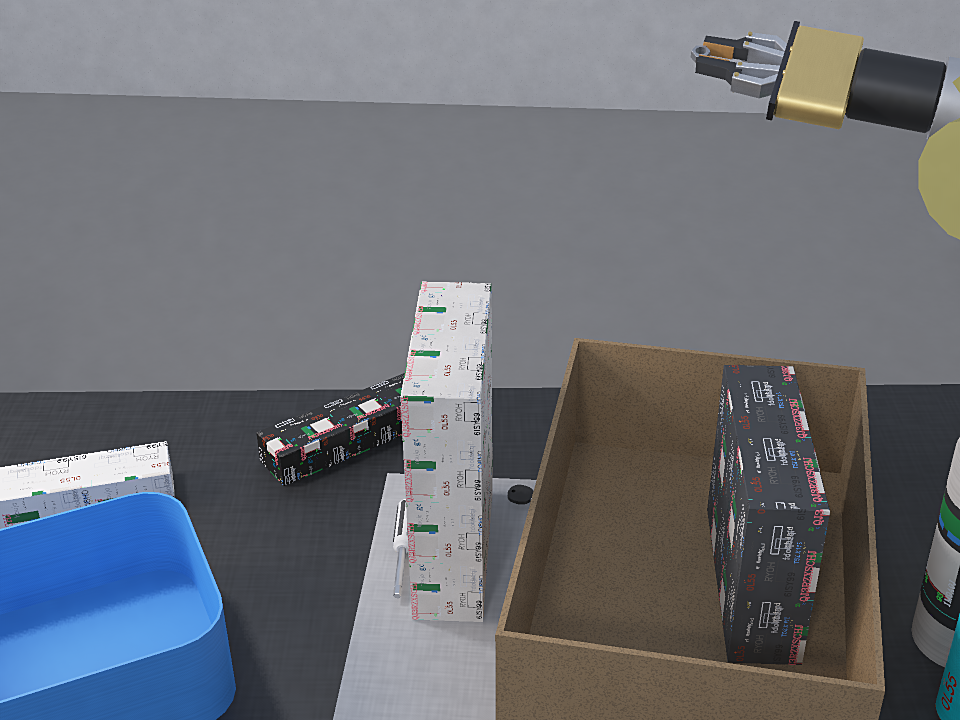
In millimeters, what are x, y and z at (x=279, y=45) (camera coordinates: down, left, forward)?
(-994, 634, 4180)

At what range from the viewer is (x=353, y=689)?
1.03 m

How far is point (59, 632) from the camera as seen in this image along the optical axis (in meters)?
1.08

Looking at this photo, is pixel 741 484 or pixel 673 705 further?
pixel 741 484

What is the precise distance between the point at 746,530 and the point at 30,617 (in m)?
0.58

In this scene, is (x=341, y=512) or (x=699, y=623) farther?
(x=341, y=512)

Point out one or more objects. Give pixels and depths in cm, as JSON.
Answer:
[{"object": "box", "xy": [332, 432], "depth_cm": 124.1}]

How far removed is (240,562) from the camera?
114.7 centimetres

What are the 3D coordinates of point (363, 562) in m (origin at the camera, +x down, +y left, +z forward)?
(0.175, 0.101, 1.146)

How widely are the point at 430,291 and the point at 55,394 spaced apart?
1.609ft

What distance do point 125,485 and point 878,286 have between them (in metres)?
2.50

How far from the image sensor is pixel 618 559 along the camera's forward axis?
3.747 ft

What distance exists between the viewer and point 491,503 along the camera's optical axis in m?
1.20

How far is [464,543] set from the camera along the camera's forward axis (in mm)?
1037

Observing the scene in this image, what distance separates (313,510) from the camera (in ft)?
3.95

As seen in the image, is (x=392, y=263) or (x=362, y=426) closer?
(x=362, y=426)

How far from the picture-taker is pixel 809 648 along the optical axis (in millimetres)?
1055

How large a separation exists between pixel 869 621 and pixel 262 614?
0.48 meters
